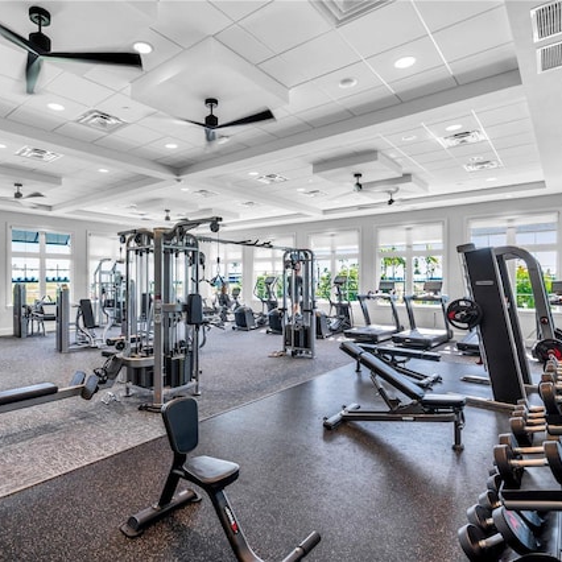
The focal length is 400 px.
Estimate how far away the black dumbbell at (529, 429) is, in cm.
161.9
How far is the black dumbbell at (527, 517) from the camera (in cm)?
179.5
